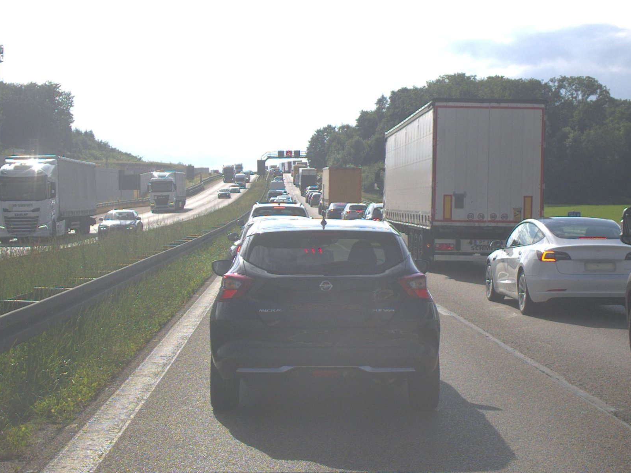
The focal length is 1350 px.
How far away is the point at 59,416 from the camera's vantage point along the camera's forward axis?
10.0m

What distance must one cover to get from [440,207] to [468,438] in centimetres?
2170

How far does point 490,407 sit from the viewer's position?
10.7 m

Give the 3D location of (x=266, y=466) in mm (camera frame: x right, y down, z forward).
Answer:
(-298, 1387, 8201)

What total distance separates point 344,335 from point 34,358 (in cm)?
293

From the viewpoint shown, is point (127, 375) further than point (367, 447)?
Yes

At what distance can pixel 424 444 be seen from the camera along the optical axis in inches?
359

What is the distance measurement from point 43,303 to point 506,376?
433cm

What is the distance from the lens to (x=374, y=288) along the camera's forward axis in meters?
9.76

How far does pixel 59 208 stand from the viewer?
210 ft

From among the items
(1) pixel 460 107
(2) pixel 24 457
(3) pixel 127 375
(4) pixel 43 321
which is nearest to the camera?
(2) pixel 24 457

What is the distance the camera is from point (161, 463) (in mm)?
8139

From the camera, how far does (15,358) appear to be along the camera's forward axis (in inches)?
438

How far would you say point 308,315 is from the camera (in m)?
9.79

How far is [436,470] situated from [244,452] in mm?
1356

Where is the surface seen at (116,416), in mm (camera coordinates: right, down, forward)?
(-1487, 1334, 10066)

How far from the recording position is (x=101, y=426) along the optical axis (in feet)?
31.6

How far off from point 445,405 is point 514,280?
12.0m

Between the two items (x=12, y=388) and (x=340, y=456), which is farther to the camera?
(x=12, y=388)

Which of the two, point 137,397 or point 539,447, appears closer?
point 539,447

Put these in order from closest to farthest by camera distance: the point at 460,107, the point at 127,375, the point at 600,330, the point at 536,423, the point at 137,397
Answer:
the point at 536,423 → the point at 137,397 → the point at 127,375 → the point at 600,330 → the point at 460,107

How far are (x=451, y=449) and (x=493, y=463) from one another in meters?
0.49

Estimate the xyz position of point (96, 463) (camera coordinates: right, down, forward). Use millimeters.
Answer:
(-1342, 1380, 8246)
